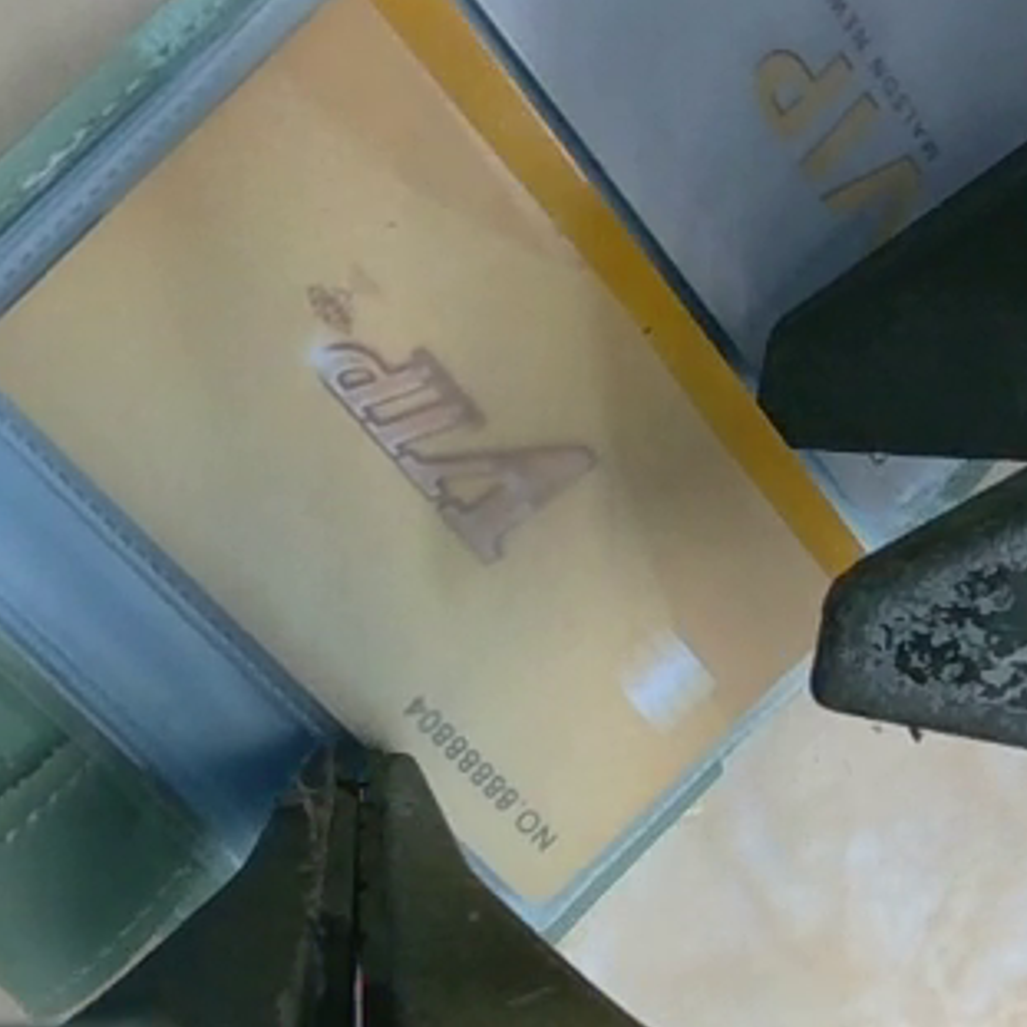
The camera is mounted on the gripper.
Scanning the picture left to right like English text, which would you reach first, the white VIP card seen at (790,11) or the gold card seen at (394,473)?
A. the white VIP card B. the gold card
B
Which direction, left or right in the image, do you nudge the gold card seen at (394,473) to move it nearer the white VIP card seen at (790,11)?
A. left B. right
B
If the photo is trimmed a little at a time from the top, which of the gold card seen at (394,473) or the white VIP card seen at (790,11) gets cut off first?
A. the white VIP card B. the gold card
A
